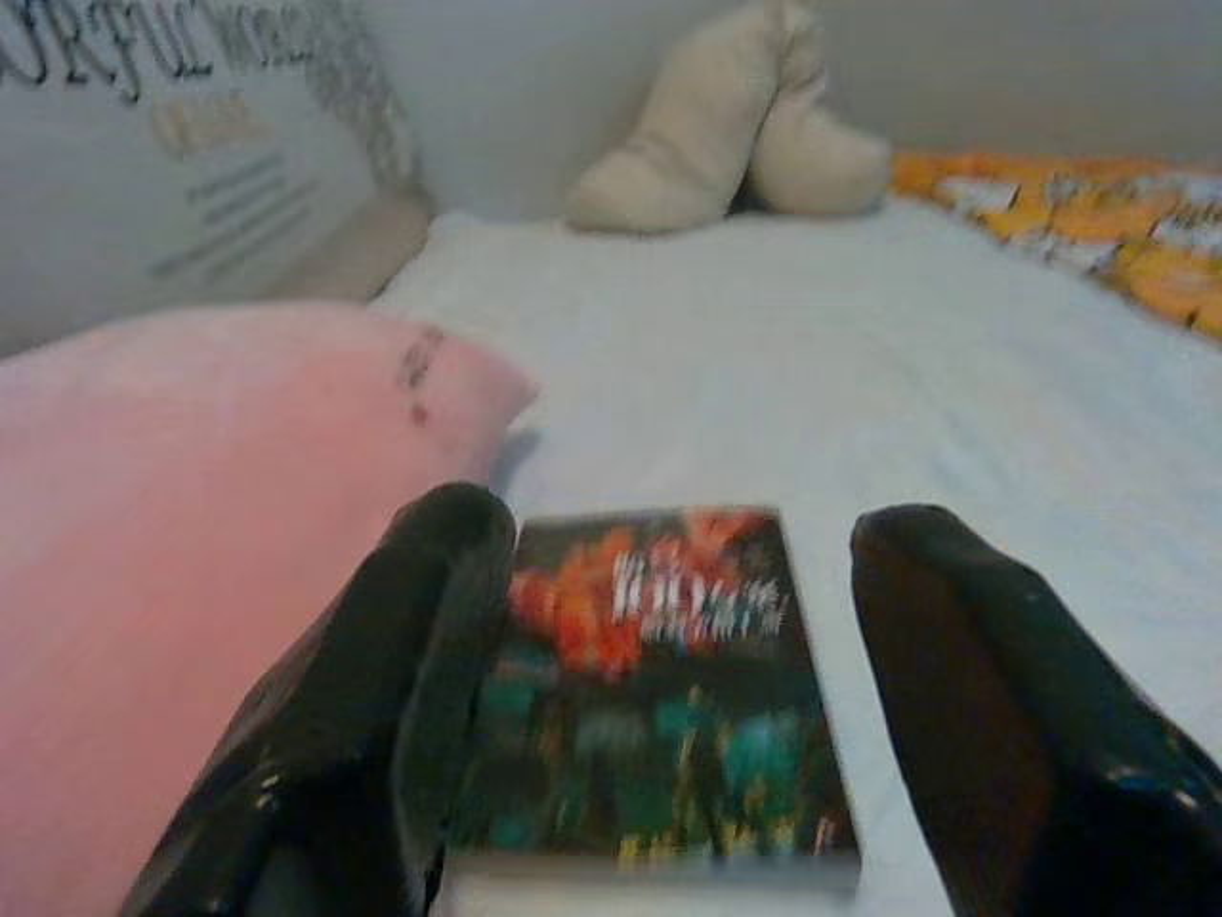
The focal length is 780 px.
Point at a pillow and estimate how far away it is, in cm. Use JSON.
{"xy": [676, 172], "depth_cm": 105.9}
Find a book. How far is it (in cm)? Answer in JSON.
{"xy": [652, 740], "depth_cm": 28.8}
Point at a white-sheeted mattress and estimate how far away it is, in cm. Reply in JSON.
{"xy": [825, 371], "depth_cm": 61.2}
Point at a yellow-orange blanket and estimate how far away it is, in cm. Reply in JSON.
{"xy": [1135, 224], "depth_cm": 93.4}
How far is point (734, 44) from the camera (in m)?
1.041
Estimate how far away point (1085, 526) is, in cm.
41.1
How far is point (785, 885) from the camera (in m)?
0.246
